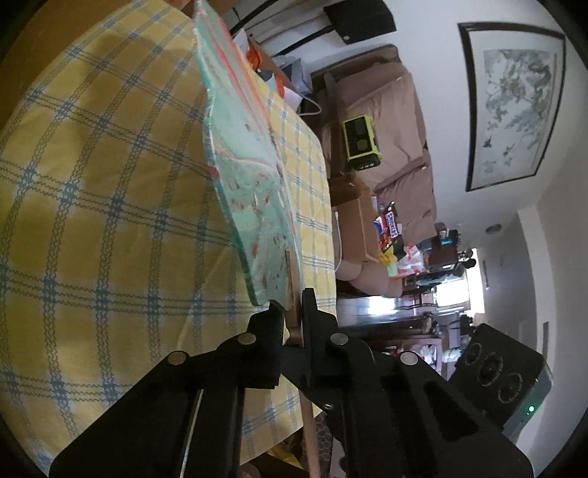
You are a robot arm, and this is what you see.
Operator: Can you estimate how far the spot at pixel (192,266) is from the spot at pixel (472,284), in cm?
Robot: roughly 499.4 cm
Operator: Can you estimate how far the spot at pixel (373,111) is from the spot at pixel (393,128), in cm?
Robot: roughly 13.7 cm
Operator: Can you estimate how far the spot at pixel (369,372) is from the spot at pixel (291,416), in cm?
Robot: roughly 16.0 cm
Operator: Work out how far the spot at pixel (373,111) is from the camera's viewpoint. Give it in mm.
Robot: roughly 765 mm
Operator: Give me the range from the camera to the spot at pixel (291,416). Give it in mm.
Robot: roughly 163 mm
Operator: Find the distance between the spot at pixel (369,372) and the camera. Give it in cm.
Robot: roughly 6.2 cm
